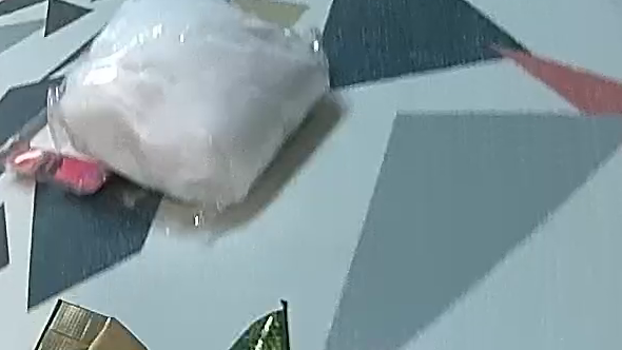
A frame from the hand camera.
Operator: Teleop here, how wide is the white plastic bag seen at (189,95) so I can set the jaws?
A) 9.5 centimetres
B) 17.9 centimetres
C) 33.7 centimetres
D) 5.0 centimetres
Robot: A)
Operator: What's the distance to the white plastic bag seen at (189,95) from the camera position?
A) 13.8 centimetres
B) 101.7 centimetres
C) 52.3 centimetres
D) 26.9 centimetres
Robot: D)
